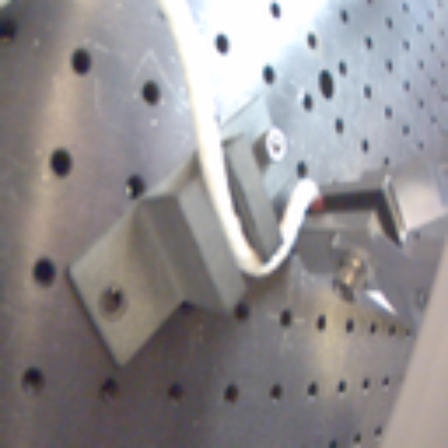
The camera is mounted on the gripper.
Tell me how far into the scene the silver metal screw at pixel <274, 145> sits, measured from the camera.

5.6 inches.

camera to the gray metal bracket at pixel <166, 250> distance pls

4.4 inches.

